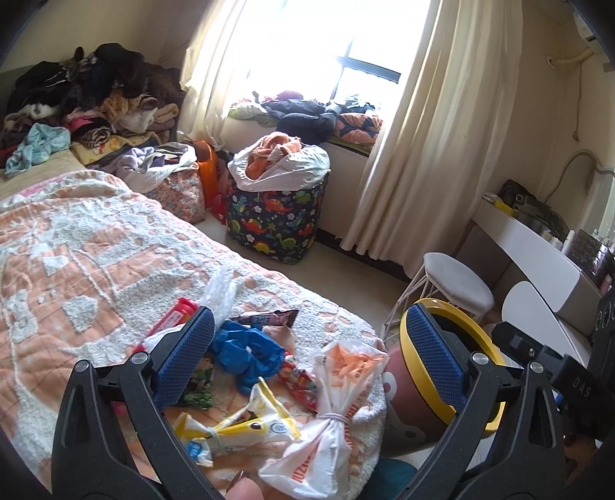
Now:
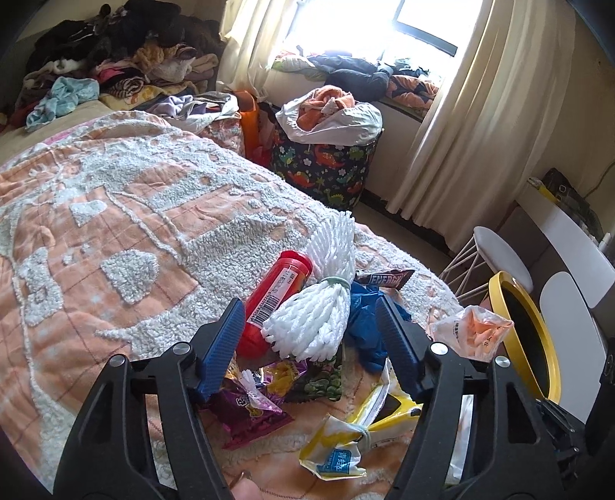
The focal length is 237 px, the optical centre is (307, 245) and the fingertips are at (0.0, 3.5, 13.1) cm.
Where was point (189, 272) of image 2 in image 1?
[118, 313]
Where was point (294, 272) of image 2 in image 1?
[181, 314]
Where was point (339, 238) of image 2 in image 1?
[215, 287]
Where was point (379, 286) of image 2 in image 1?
[263, 325]
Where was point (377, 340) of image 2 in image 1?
[244, 367]
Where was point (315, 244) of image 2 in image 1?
[205, 292]
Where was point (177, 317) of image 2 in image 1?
[107, 342]
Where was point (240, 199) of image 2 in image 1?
[160, 257]
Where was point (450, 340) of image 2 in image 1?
[319, 371]
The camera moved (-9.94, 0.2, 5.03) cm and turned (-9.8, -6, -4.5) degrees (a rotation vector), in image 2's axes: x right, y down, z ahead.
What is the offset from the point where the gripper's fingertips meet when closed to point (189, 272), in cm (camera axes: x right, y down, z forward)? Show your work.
Match in image 1: (118, 313)
Lens distortion: too large to triangulate
Estimated depth: about 17.5 cm
Right of the camera: about -9.6 cm
Down from the camera: about 2.2 cm
From the fingertips = (right, down, depth) - fingertips = (-9.6, 2.2, 17.5) - (0.0, 3.5, 13.1) = (-9.6, -1.3, 4.4) cm
Between the fingers? no
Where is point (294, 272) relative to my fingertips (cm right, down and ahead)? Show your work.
Match in image 1: (181, 314)
Lens distortion: too large to triangulate
Estimated depth: about 18.1 cm
Right of the camera = (x - centre x) * depth / focal length = (294 - 307) * 18.1 / 237 = -1.0 cm
Down from the camera = (y - centre y) * depth / focal length = (272 - 245) * 18.1 / 237 = 2.1 cm
From the fingertips = (right, down, depth) - fingertips = (-1.0, 2.1, 18.1) - (0.0, 3.5, 13.1) = (-1.0, -1.4, 5.0) cm
Between the fingers? no
